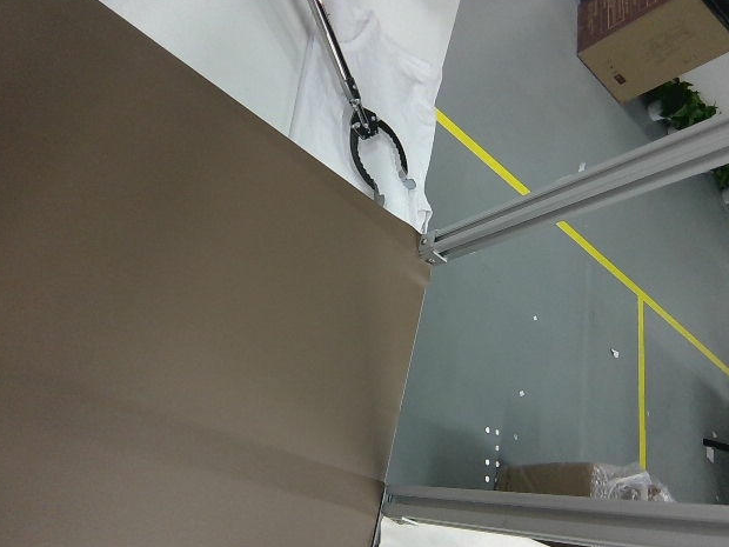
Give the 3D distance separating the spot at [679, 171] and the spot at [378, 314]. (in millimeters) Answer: 330
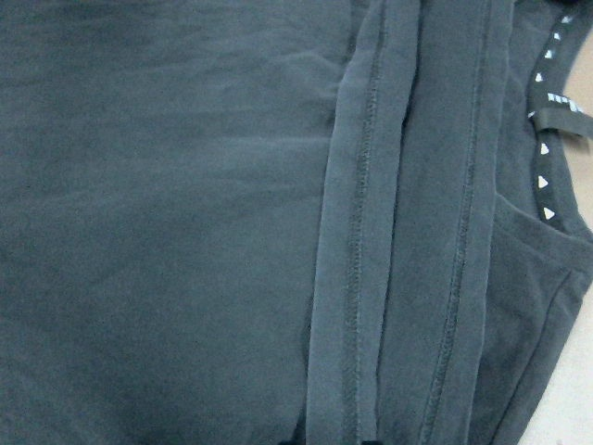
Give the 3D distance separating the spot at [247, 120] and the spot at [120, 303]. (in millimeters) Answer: 113
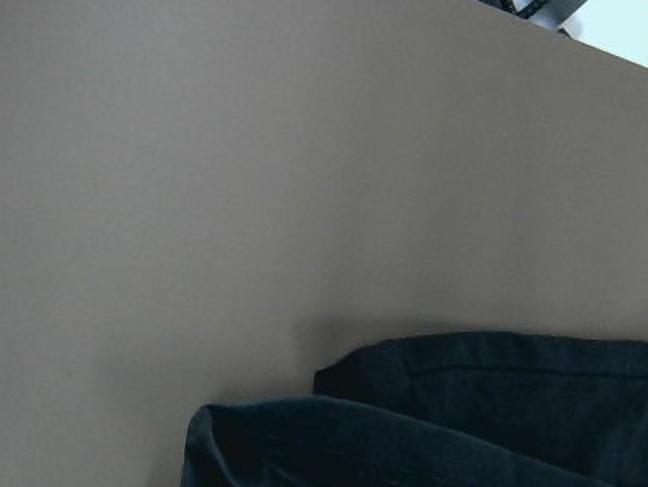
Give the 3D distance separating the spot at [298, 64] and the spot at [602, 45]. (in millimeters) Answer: 240
